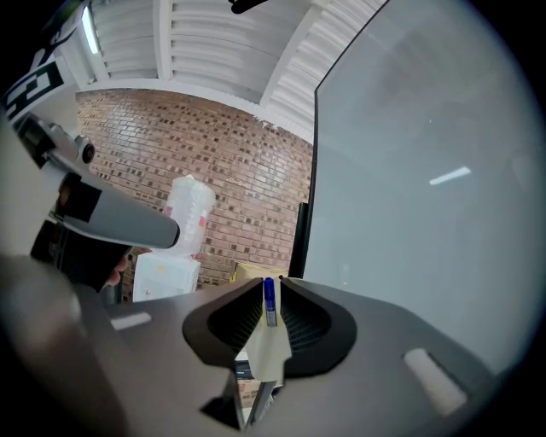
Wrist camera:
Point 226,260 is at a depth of 37.3 inches.
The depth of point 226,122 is 45.1 inches.
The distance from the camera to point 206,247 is 35.9 inches.
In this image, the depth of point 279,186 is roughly 49.7 inches.
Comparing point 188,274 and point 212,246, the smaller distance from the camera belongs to point 188,274.
